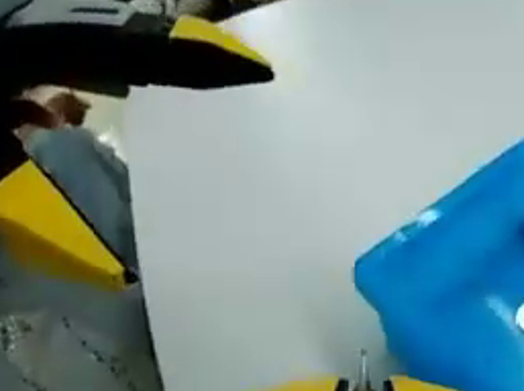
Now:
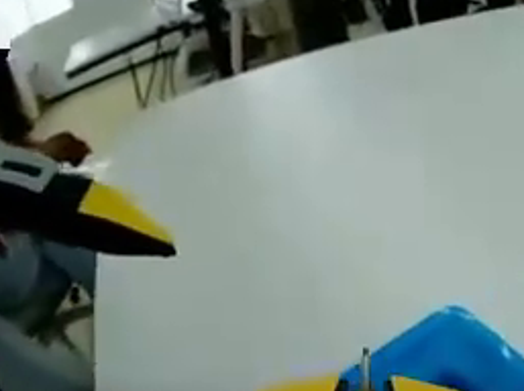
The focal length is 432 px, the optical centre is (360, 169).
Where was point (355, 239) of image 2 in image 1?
[396, 126]
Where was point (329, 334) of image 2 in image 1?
[387, 204]
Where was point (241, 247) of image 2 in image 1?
[281, 142]
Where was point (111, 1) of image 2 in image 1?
out of view
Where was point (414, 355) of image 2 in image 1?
[491, 187]
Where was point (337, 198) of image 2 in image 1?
[371, 96]
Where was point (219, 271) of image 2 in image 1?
[261, 164]
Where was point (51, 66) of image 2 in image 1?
hidden
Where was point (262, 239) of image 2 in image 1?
[301, 133]
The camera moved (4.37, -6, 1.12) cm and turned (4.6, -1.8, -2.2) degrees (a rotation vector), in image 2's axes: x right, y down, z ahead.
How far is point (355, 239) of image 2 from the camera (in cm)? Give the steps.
Same point in image 1: (396, 126)
Lens distortion: small
Corrected for the turn = (396, 126) rotated by (-4.6, 1.8, 2.2) degrees = (410, 162)
Shift in y = 162 - 239 = -77 px
Pixels from centre = 162 - 169 = -7 px
Depth = (focal length × move down - pixels from centre × move ahead) / shift = (432 × (-6) - (-7) × 1.12) / (-77) = (-2592 - (-7.84)) / (-77) = -2584.16 / (-77) = 33.6 cm
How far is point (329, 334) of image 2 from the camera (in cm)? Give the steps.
Same point in image 1: (387, 204)
Lens distortion: too large to triangulate
Estimated depth ≈ 25.8 cm
